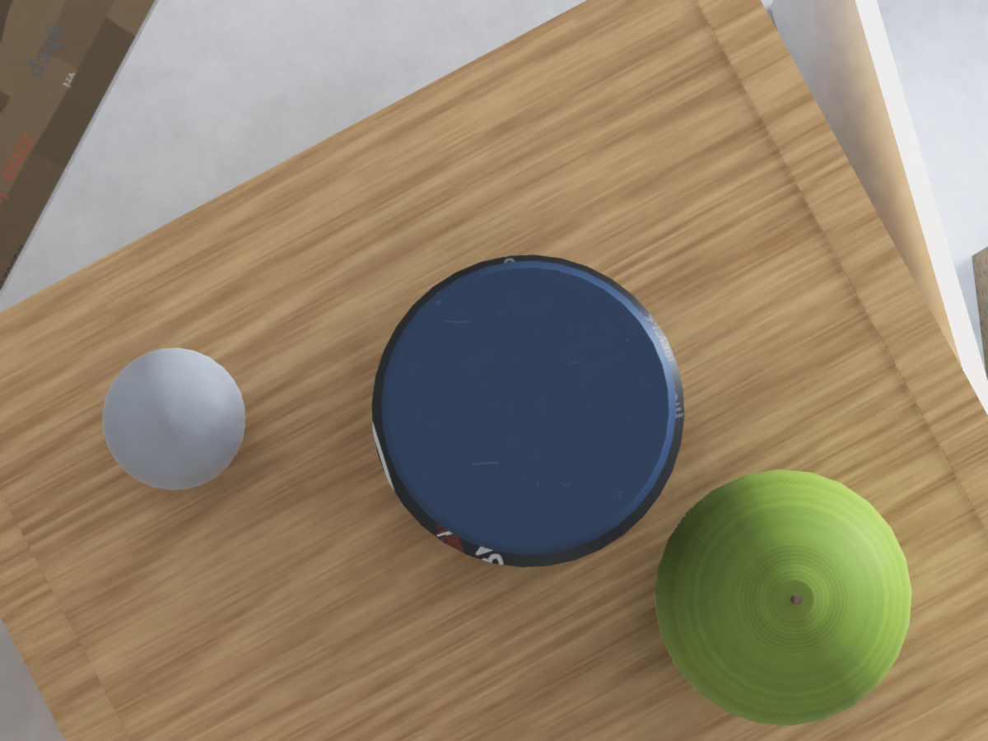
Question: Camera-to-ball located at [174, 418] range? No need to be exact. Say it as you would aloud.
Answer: eight hundred fifty-one millimetres

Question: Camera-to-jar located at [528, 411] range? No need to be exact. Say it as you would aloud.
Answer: seven hundred seventy-eight millimetres

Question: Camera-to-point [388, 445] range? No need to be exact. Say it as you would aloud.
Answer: seven hundred seventy-nine millimetres

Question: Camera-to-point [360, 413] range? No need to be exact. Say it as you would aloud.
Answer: eight hundred ninety-three millimetres

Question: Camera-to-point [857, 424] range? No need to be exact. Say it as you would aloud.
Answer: eight hundred ninety-three millimetres

